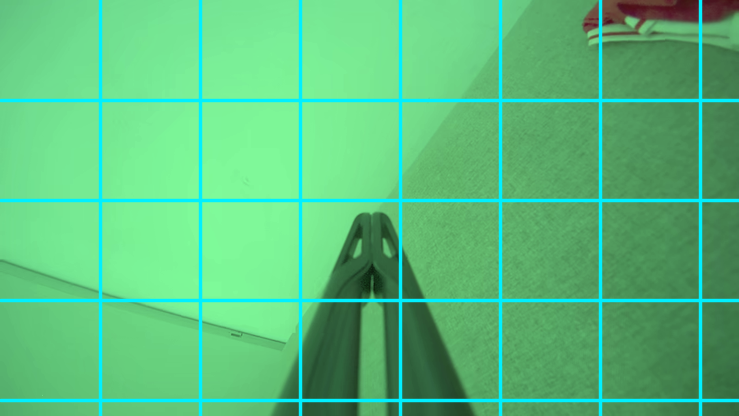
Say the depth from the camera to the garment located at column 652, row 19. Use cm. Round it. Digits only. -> 16
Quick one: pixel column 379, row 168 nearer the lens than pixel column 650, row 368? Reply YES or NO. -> NO.
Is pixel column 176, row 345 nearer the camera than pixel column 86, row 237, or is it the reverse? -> pixel column 86, row 237
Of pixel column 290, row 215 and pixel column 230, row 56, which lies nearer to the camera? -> pixel column 230, row 56
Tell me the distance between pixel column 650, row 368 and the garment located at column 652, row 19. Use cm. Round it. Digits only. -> 19
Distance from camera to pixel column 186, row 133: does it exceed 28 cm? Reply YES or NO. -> YES.
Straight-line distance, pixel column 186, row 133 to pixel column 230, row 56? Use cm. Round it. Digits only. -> 20
